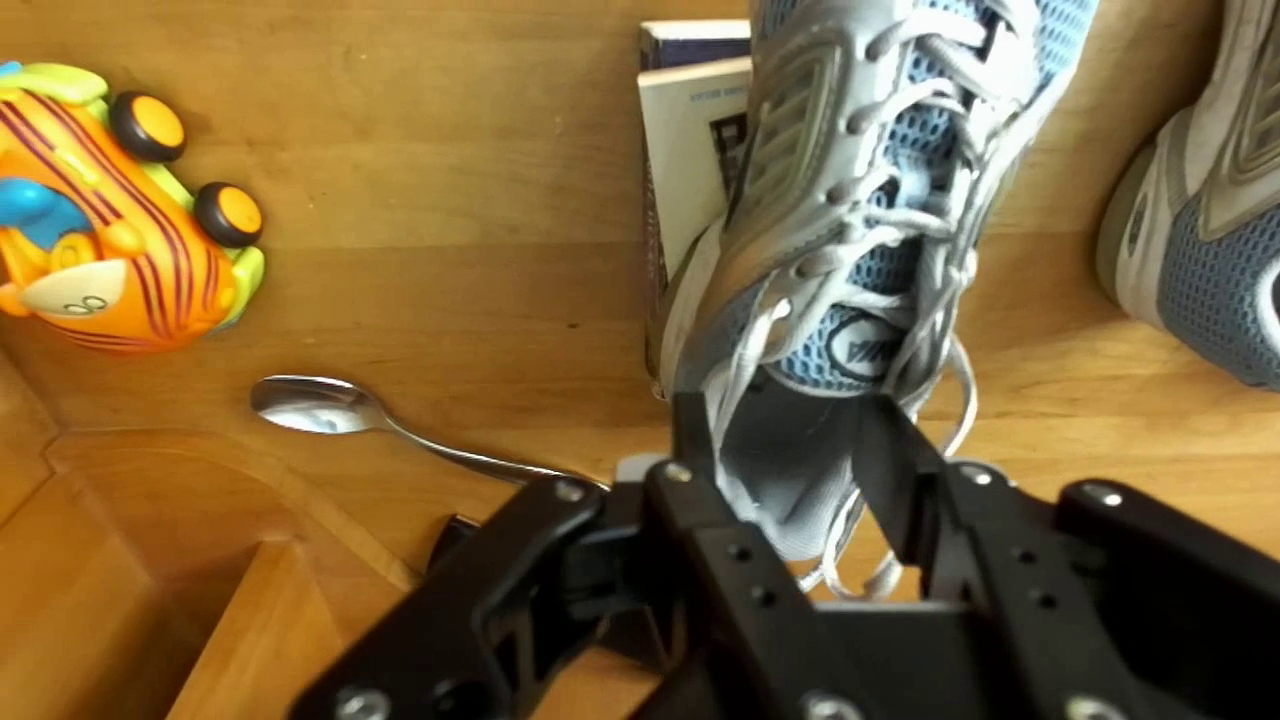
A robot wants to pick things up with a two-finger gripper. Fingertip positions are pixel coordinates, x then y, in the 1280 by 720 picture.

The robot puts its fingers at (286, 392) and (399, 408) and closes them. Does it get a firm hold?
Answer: No

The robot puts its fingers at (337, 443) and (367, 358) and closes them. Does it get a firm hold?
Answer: Yes

